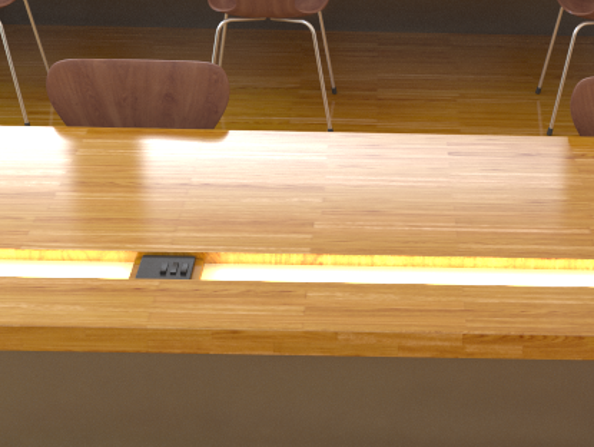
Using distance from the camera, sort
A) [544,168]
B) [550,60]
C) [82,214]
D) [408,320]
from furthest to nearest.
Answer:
[550,60] > [544,168] > [82,214] > [408,320]

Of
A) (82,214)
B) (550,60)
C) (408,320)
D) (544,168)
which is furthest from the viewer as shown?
(550,60)

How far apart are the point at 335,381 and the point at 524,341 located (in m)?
0.31

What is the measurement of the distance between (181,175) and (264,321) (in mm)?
555

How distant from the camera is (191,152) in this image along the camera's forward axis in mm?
2545

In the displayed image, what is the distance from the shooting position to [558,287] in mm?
2064

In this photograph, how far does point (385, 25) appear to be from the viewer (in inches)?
196

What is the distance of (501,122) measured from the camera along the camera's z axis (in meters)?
4.19

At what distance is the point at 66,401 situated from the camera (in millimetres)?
2067

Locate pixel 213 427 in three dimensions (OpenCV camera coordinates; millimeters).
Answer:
(-134, 332, 2074)

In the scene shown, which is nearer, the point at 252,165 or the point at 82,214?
the point at 82,214

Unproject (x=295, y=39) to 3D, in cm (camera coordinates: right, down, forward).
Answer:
(0, -71, 491)

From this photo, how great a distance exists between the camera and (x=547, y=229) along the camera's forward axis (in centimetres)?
224

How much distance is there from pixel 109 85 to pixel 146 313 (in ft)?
2.91

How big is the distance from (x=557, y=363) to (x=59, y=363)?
0.79 metres

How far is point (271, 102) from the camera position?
435 centimetres

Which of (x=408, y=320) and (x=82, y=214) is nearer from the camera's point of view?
(x=408, y=320)

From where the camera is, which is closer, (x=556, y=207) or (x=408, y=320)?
(x=408, y=320)

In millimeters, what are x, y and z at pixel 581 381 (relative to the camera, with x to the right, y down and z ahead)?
(454, 252, 1994)

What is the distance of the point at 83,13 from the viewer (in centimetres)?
503

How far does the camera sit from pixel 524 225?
7.40 feet

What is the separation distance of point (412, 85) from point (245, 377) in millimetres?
2613

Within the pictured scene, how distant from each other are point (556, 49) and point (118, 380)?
3176mm
